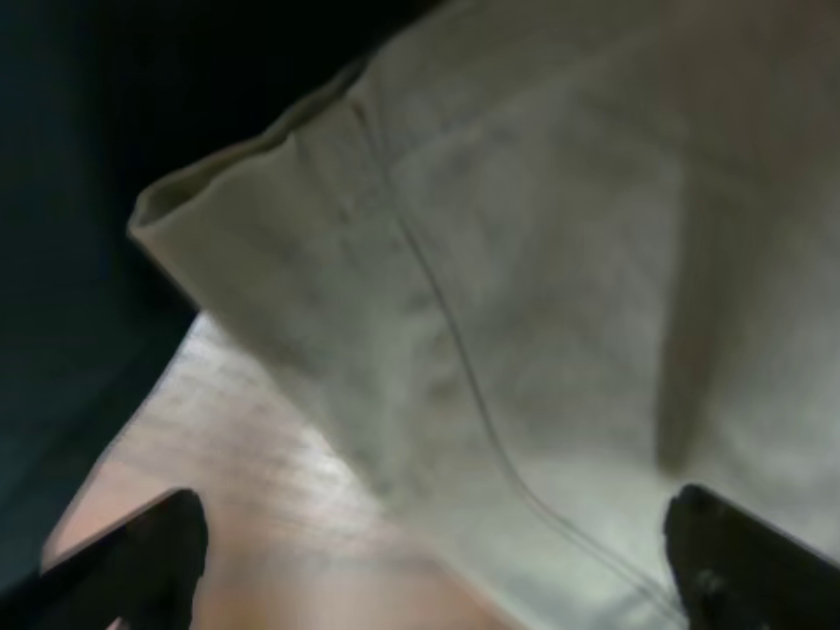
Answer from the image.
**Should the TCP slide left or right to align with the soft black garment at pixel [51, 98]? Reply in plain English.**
It's left for the soft black garment at pixel [51, 98].

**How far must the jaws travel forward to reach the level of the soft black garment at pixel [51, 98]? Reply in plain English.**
Estimated 0.018 m.

